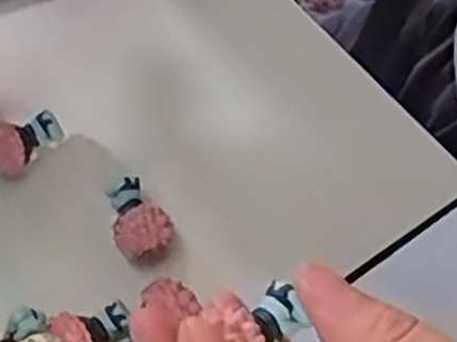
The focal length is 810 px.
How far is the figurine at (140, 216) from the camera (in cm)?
27.7
